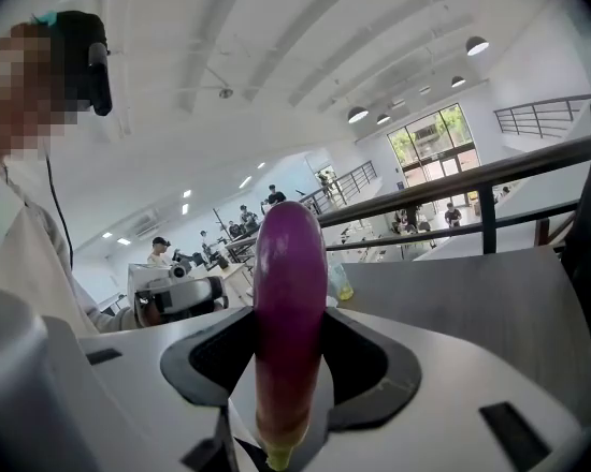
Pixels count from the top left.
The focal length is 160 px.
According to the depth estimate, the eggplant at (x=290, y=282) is 0.08 m from the camera.
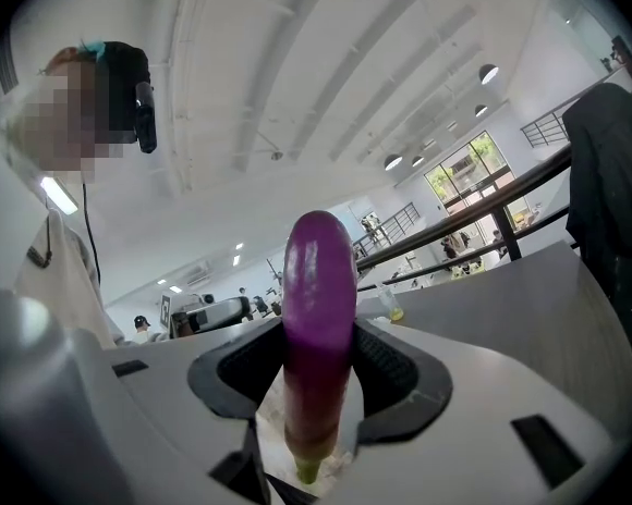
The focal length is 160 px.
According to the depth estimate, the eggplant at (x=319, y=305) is 0.08 m from the camera.
